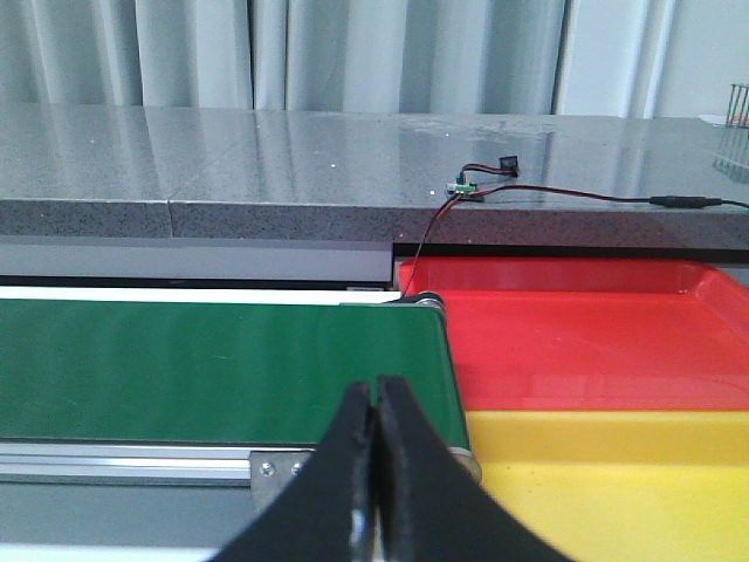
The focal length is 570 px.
whats the distance gripper tips -> the red tray near (550, 334)
about 442mm

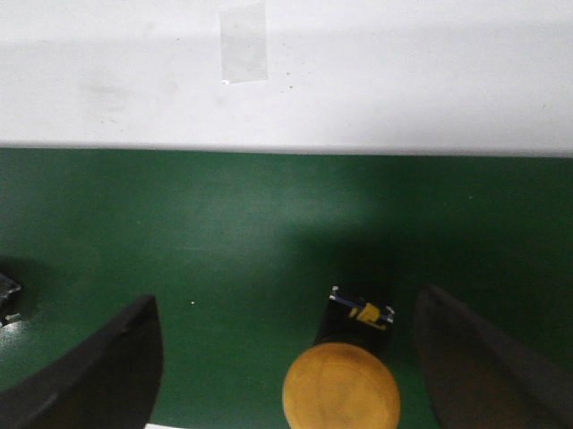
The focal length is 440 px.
whats the distance gripper tips -> the yellow button
about 44mm

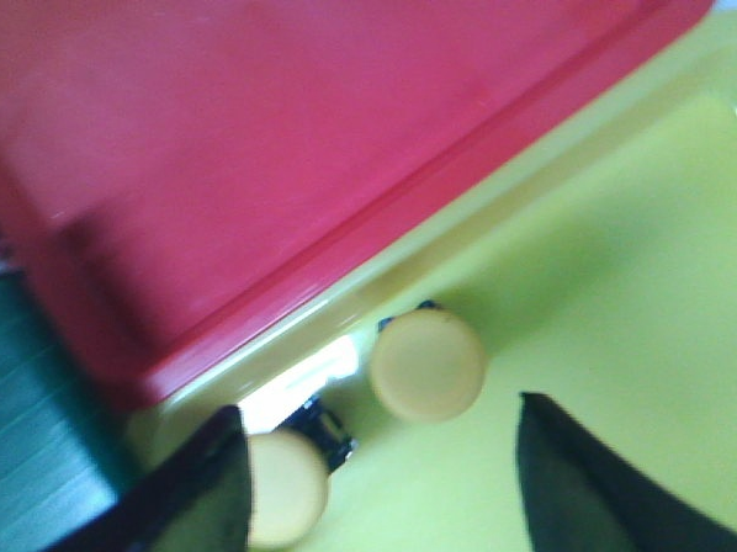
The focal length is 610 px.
whats the distance gripper tips -> the yellow tray near (608, 264)
about 189mm

